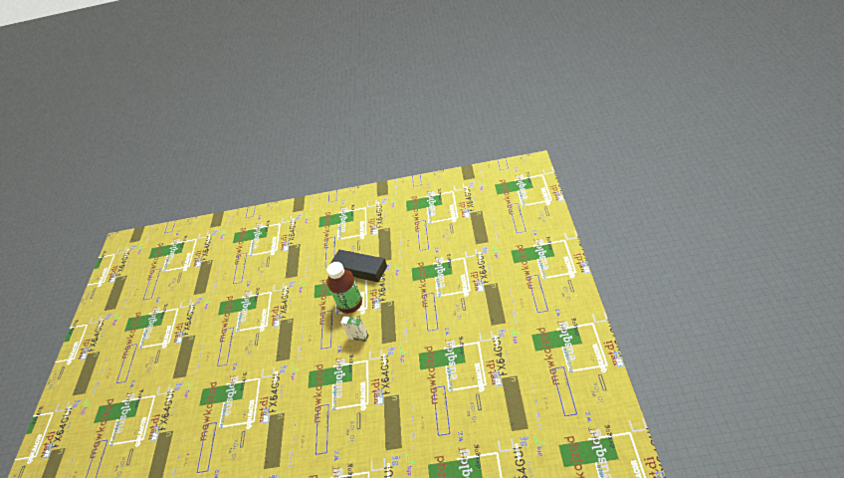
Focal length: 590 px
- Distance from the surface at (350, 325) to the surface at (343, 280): 9 centimeters
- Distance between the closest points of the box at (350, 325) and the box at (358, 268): 13 centimeters
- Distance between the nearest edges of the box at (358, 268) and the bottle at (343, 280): 4 centimeters
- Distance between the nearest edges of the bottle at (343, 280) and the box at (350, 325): 5 centimeters
